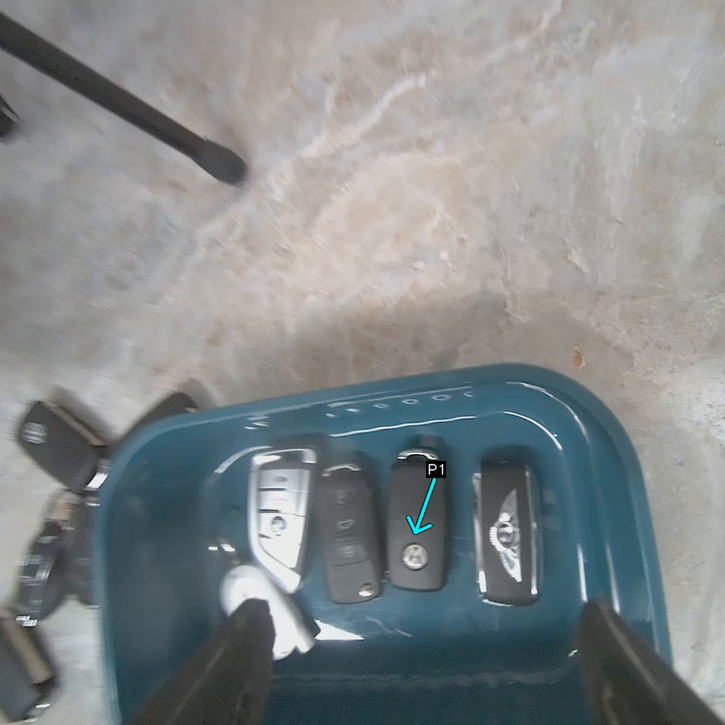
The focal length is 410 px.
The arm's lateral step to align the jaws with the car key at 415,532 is 0.005 metres left.
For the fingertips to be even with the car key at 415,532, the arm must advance 0.097 metres.
